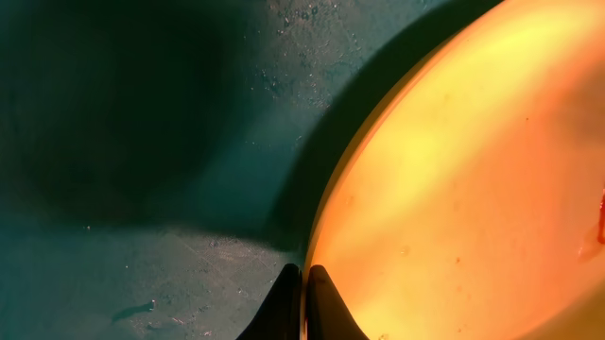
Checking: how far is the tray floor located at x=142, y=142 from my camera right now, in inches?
~3.2 in

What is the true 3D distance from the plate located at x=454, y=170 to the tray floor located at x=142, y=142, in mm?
~99 mm

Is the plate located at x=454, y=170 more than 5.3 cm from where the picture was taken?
yes

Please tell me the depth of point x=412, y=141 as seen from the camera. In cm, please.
~9.8 cm

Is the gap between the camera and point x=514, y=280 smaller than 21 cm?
yes

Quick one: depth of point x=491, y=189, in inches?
~4.5 in

